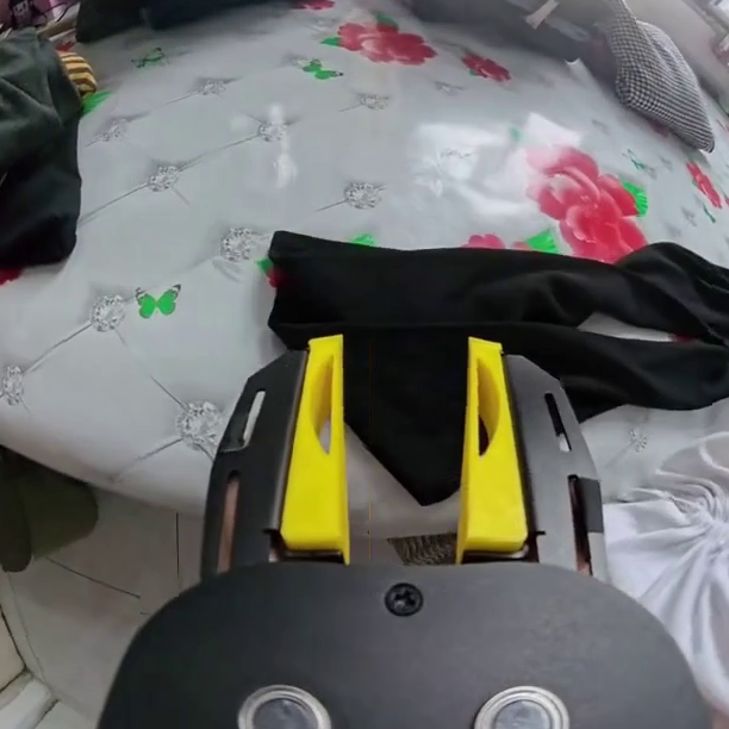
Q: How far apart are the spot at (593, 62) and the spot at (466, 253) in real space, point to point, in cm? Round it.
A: 65
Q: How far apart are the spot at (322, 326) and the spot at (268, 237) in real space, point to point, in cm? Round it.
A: 8
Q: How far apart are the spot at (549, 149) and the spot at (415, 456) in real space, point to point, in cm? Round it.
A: 39
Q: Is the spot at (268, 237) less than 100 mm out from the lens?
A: no
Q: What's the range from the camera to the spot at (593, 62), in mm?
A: 397
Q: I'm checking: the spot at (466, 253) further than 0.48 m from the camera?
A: no
